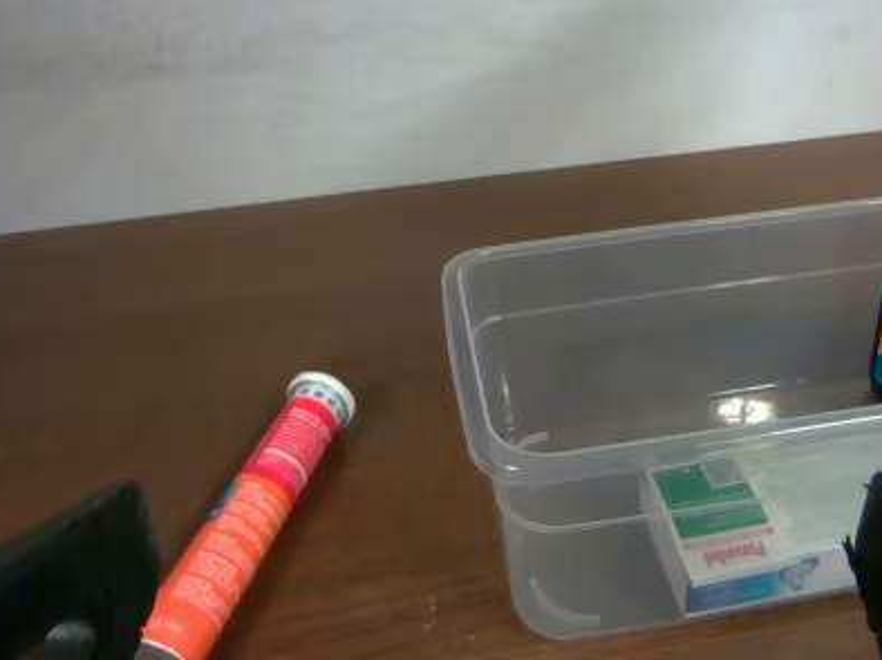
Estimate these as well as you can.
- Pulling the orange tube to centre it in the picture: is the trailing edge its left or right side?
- Left.
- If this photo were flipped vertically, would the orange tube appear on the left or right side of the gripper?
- Left.
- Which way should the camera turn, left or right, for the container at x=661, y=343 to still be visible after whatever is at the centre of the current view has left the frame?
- Right.
